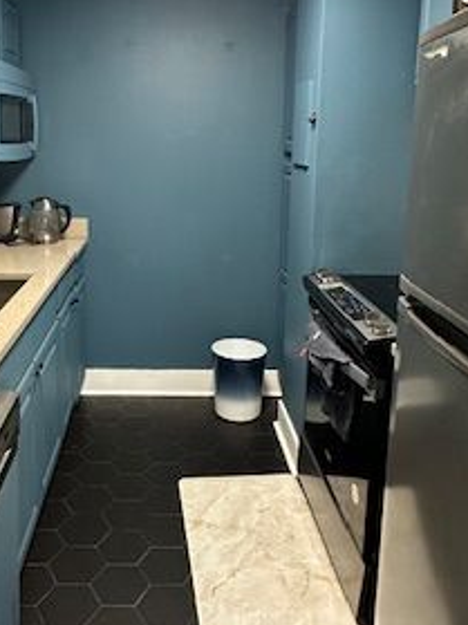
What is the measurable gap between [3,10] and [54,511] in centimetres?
233

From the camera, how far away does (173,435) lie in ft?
10.3

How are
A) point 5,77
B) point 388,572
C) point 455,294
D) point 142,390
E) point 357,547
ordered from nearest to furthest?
point 455,294, point 388,572, point 357,547, point 5,77, point 142,390

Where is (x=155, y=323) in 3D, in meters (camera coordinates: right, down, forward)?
(-0.49, 0.04, 3.53)

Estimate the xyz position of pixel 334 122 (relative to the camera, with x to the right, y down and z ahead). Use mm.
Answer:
(410, -806, 2425)

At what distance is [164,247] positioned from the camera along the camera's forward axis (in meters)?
3.42

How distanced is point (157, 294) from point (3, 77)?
60.6 inches

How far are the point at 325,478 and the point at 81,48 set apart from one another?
248 centimetres

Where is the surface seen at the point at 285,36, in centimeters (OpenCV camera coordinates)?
(28, -154, 314)

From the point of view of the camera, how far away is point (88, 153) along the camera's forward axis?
3.21 metres

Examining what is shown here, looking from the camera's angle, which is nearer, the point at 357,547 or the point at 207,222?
the point at 357,547

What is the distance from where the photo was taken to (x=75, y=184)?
10.7ft

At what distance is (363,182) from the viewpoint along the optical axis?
2503mm

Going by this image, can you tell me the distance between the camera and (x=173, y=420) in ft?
10.8

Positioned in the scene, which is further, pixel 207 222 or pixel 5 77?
pixel 207 222

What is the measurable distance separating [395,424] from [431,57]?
2.65 ft

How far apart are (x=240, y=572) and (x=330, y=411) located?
665 mm

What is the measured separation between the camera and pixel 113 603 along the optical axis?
2.05 meters

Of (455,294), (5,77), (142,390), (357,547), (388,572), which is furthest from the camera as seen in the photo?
(142,390)

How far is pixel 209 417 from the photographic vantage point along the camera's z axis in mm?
3362

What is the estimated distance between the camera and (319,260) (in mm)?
2568

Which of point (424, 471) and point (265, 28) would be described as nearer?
point (424, 471)

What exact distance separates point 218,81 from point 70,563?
2.45 metres
